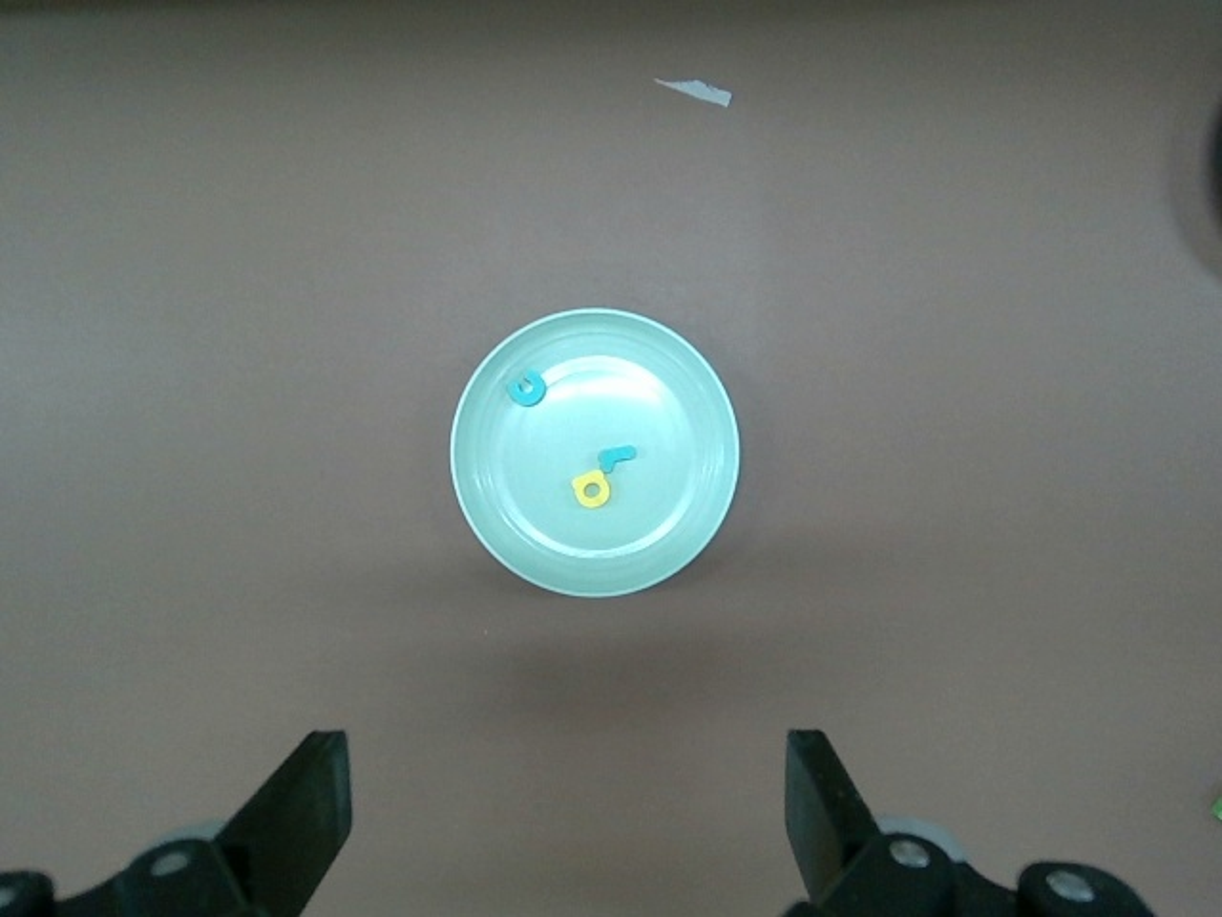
Does a 4 in opening suffice to grasp the plate across its width?
Answer:
No.
Could you work out the distance between the plate at 596,430 and the paper scrap at 694,86? (Unit: inches) Leave out the unit.
Answer:
9.8
